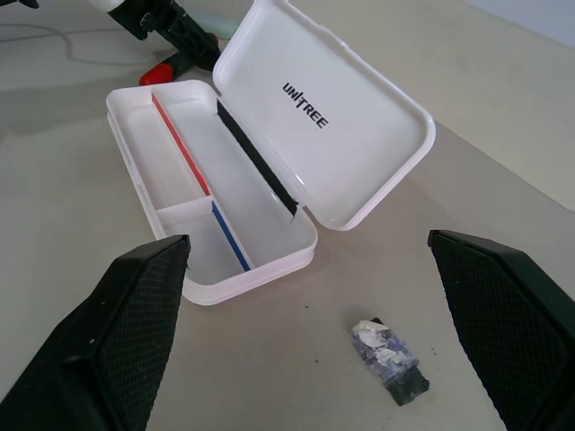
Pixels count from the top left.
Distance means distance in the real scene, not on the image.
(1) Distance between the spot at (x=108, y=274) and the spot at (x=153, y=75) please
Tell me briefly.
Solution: Approximately 303 mm.
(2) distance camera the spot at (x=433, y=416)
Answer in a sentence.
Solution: It's 168 mm away.
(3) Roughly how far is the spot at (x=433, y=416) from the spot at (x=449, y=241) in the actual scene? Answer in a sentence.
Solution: The distance is about 121 mm.
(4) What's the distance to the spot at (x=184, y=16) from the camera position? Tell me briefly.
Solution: 328 mm from the camera.
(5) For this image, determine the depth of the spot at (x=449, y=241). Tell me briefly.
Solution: About 91 mm from the camera.
